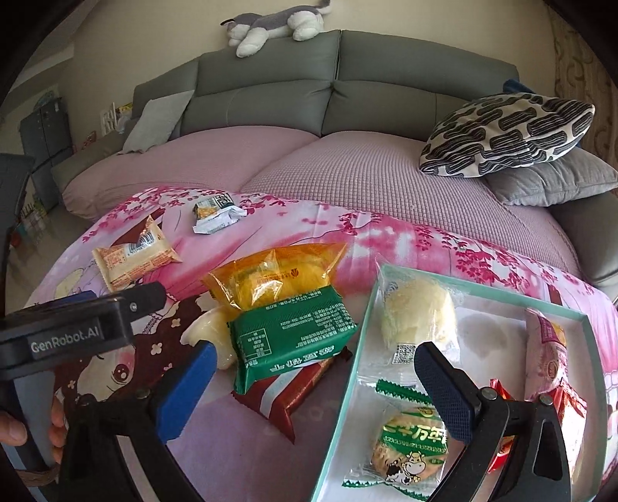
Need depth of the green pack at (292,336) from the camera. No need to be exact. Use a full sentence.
Measured from the camera, the green pack at (292,336) is 13 centimeters away.
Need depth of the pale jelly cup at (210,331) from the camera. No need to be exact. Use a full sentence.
Measured from the camera, the pale jelly cup at (210,331) is 15 centimeters away.
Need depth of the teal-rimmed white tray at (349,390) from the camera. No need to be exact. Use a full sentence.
Measured from the camera, the teal-rimmed white tray at (349,390) is 13 centimeters away.
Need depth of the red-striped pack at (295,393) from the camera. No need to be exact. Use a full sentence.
Measured from the camera, the red-striped pack at (295,393) is 13 centimeters away.
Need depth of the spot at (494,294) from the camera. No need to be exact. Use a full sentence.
Measured from the camera, the spot at (494,294) is 17 centimeters away.
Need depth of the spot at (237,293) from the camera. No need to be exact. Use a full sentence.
Measured from the camera, the spot at (237,293) is 15 centimeters away.
